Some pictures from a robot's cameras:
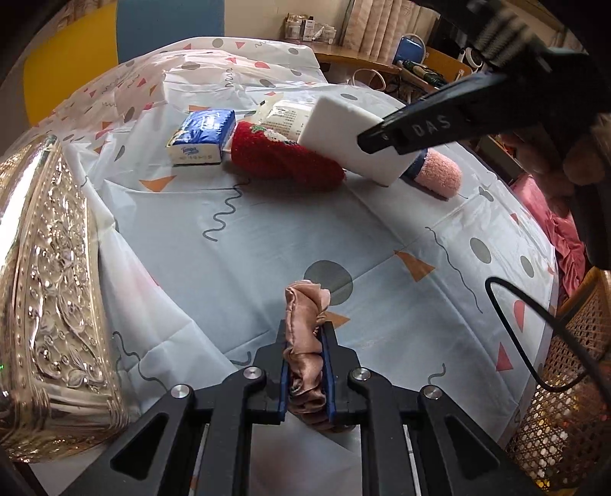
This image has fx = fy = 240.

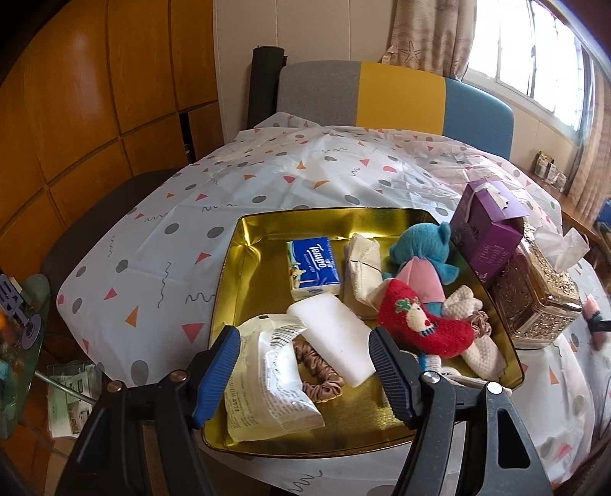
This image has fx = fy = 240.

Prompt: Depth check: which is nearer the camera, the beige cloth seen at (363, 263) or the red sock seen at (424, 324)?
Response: red sock

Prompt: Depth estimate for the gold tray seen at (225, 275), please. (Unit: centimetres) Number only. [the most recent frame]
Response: 23.7

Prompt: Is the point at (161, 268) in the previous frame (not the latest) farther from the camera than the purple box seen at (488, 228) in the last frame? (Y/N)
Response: N

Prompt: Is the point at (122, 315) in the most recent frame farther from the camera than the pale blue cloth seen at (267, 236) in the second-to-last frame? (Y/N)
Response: Y

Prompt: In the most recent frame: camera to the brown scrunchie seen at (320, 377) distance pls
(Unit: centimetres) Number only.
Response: 18.9

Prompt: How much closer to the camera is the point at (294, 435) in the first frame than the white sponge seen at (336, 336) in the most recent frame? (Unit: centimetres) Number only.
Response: 11.1

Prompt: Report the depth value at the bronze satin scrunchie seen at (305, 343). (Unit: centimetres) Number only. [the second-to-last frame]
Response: 8.7

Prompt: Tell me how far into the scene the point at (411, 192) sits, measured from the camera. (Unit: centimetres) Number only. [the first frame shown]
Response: 21.2

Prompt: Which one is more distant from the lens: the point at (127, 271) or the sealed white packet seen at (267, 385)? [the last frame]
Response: point at (127, 271)

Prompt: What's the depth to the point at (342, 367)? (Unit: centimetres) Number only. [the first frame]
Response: 7.8

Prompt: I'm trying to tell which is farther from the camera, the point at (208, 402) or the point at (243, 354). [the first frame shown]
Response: point at (243, 354)

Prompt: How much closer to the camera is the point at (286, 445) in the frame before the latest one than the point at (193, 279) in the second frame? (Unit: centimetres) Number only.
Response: 21.2

